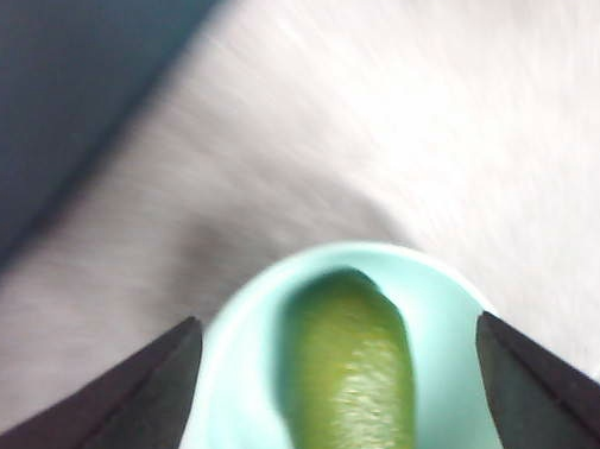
Question: How far ahead of your fingertips is the bowl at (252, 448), counting only the way the gripper faces, in centimetres?
Answer: around 7.5 centimetres

Question: The gripper should point straight at the bowl. How far must it move in each in-plane direction, in centimetres?
Answer: 3.9 centimetres to the left; 11.0 centimetres down

